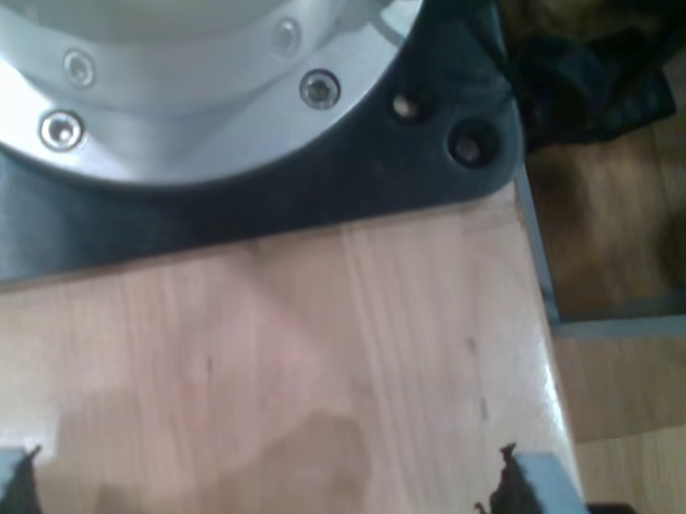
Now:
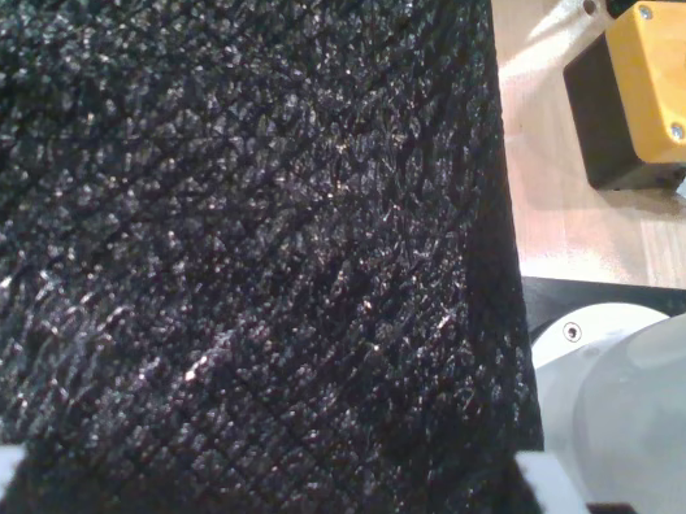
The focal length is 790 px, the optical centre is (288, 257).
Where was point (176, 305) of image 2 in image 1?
out of view
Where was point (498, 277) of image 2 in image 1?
out of view
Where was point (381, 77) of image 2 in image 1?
out of view
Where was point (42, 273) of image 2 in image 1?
out of view
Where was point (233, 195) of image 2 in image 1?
out of view
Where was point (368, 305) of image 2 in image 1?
out of view
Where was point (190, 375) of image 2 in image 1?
out of view
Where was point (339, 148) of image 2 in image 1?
out of view
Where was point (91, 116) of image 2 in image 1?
out of view
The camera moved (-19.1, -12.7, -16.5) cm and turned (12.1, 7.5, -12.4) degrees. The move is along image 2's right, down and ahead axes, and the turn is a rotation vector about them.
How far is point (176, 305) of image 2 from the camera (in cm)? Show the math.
Same point in image 1: out of view, so can't triangulate
Estimated depth ~ 21.4 cm
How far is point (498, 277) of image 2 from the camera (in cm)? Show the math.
Same point in image 1: out of view, so can't triangulate
Estimated depth ~ 25.2 cm
